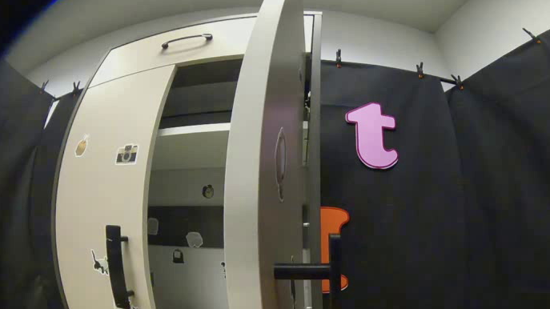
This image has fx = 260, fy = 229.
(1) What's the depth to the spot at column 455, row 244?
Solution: 719 millimetres.
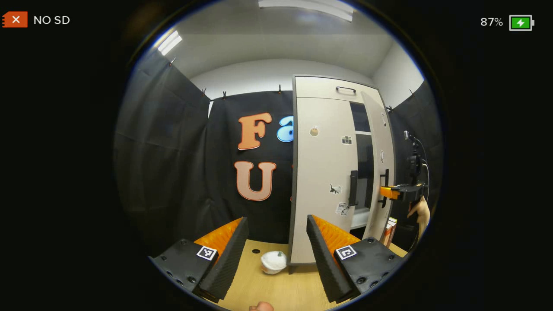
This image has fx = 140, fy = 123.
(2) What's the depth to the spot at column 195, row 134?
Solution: 1106 millimetres.
